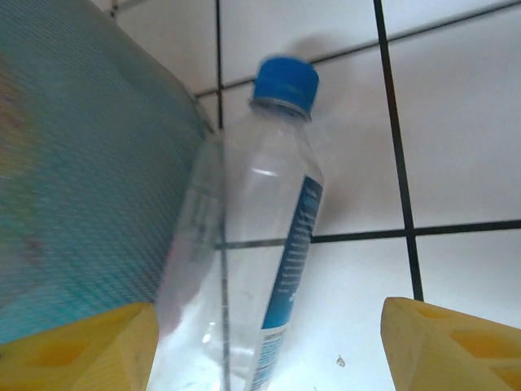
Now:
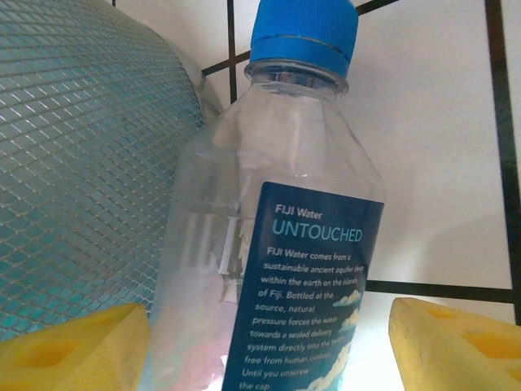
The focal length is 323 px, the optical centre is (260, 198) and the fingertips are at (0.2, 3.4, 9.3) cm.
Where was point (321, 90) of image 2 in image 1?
[295, 119]
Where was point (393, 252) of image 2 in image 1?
[329, 217]
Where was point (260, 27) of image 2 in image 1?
[261, 79]
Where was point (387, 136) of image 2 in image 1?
[331, 146]
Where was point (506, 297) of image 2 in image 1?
[402, 233]
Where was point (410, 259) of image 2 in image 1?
[340, 220]
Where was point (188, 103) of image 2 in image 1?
[194, 116]
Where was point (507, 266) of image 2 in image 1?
[401, 217]
